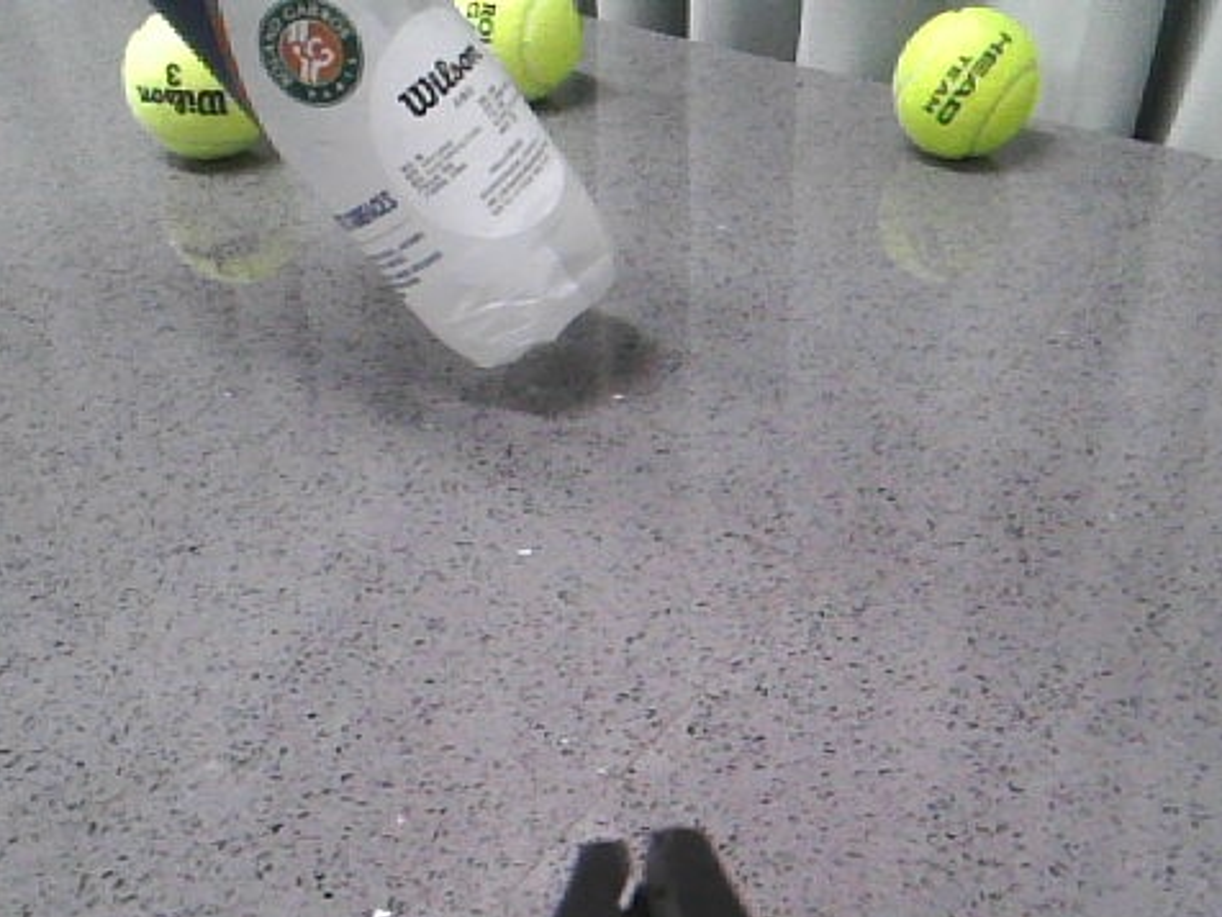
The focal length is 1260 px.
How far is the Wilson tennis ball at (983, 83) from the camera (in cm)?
56.0
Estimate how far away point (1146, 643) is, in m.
0.360
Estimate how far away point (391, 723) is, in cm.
33.7
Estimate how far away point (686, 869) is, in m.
0.105
